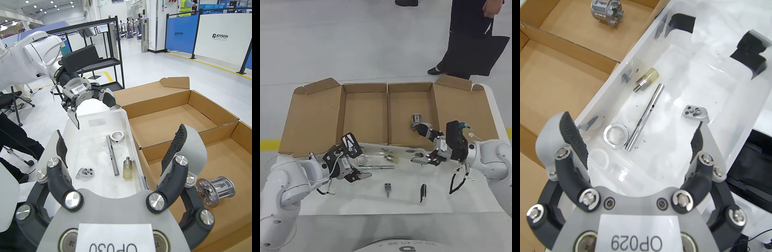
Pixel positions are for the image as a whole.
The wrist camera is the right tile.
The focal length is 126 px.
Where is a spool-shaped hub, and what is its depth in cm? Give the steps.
Position in the image: (607, 14)
Endpoints: (592, 1), (623, 16)
Span in the image = √((623 - 592)² + (16 - 1)²) = 34 px
Physical span ≈ 7.7 cm
Distance = focal length × physical span / span in the image = 126 × 7.7 / 34 = 28.5 cm
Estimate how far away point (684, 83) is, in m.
0.262
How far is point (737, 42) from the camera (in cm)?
27.2
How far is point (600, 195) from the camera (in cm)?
6.1
